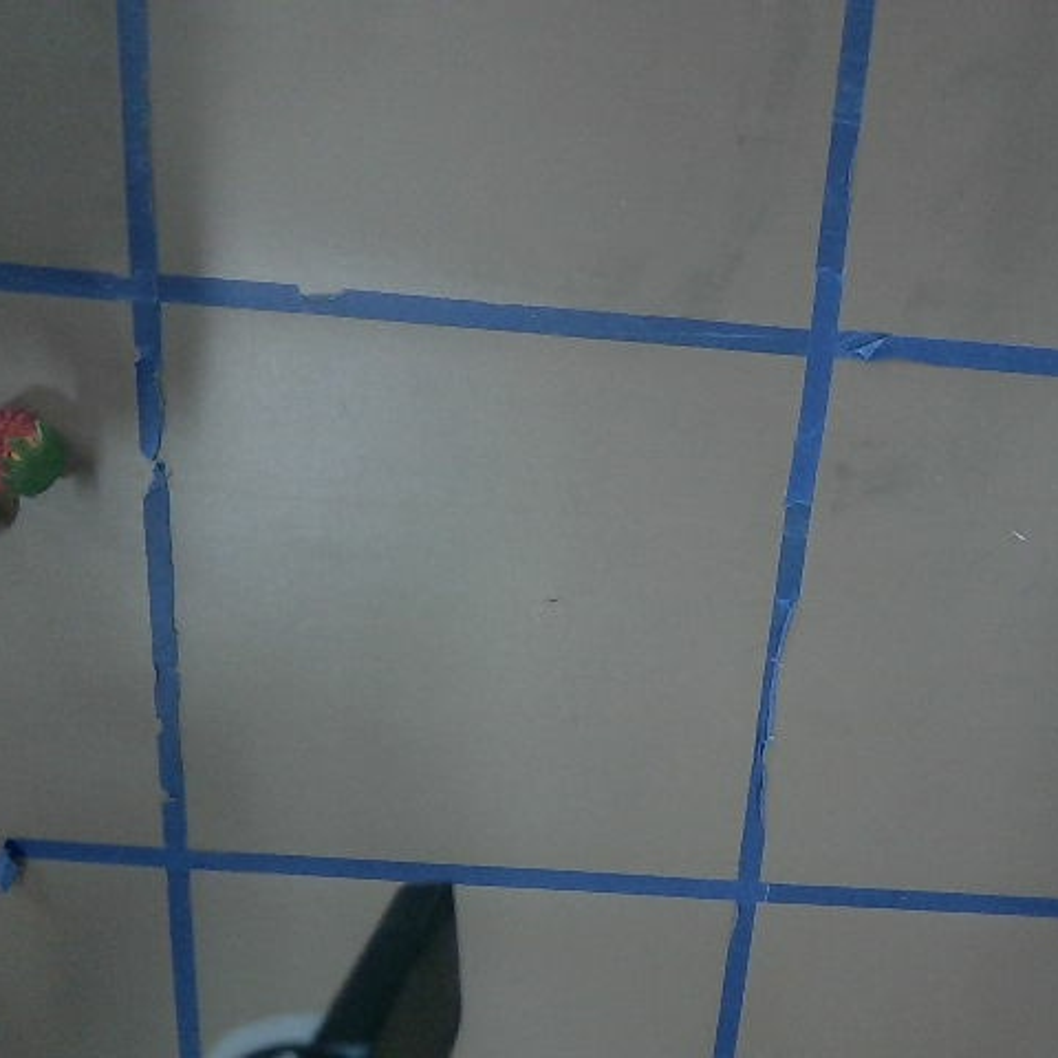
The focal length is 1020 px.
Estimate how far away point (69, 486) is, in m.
0.382
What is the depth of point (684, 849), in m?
0.438
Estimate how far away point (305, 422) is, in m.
0.378
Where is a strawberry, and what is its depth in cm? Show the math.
Position in the image: (23, 457)
Edge pixels: (20, 408), (20, 494)
Size in pixels = 494 - 408 = 86 px
True size ≈ 3.1 cm
Depth = focal length * true size / size in pixels = 1020 * 3.1 / 86 = 36.8 cm
